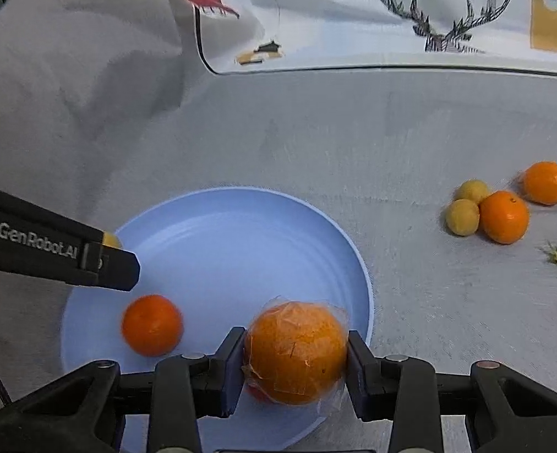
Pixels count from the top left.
point (92,427) vs point (343,55) closest = Point (92,427).
closer to viewer point (434,66) vs point (498,247) = Point (498,247).
point (401,364) depth estimate = 9 cm.
which nearer point (429,409) or point (195,37) = Point (429,409).
